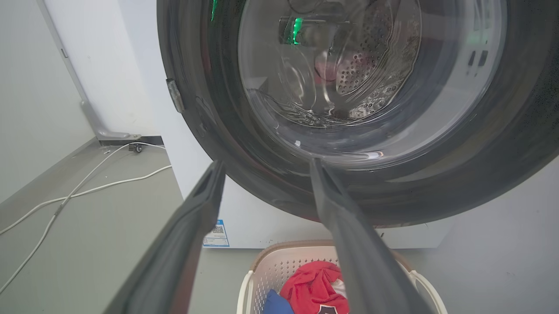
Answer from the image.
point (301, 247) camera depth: 0.43 m.
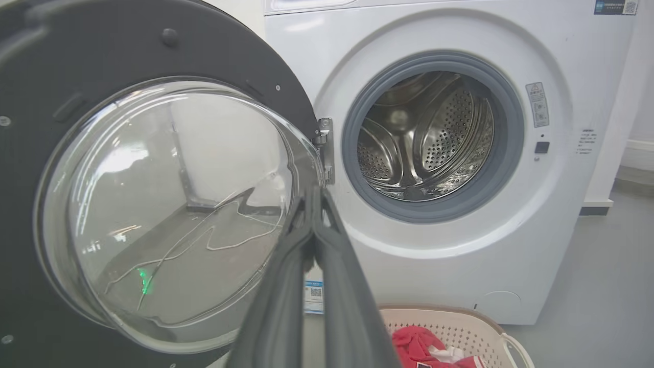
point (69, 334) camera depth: 0.21 m.
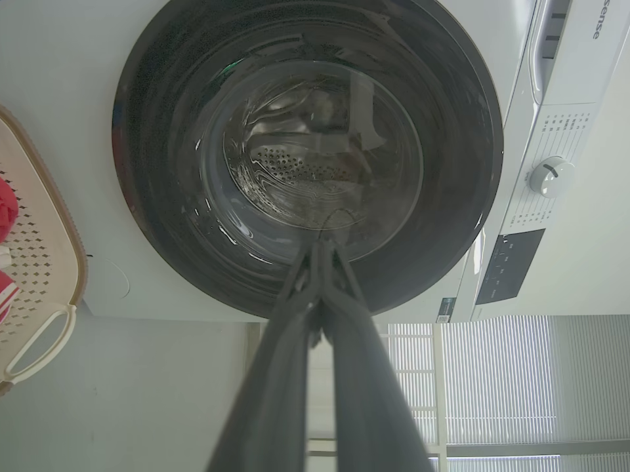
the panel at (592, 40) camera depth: 0.33 m.
